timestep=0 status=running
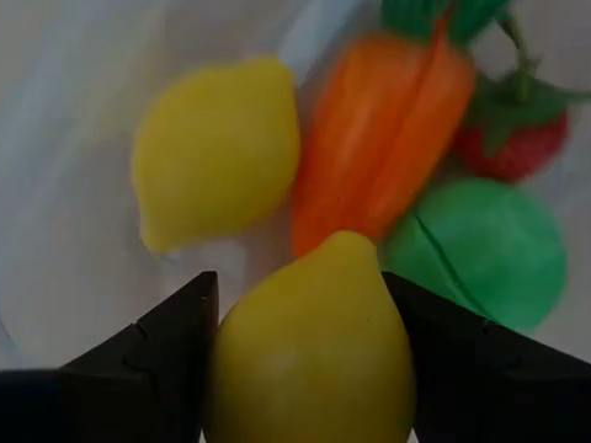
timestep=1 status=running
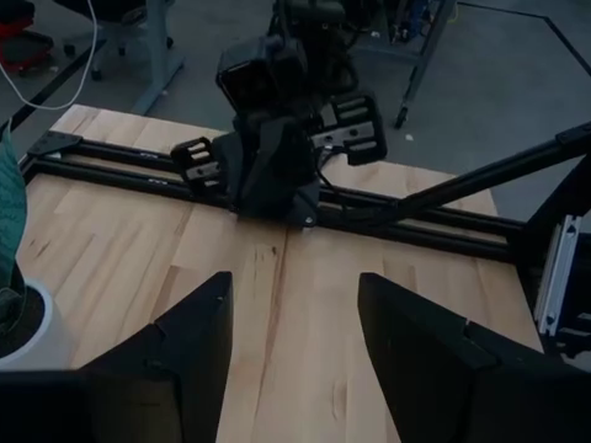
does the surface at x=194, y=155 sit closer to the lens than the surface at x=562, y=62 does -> yes
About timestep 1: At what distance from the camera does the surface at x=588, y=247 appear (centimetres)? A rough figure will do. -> 62
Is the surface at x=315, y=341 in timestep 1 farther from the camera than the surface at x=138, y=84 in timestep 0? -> yes
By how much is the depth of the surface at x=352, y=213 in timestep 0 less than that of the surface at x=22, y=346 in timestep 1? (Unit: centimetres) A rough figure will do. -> 23
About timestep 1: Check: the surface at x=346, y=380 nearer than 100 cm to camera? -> yes
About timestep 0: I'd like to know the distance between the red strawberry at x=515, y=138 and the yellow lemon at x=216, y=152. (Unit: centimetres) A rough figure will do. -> 8
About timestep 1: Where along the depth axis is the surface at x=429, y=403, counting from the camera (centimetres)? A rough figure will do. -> 7
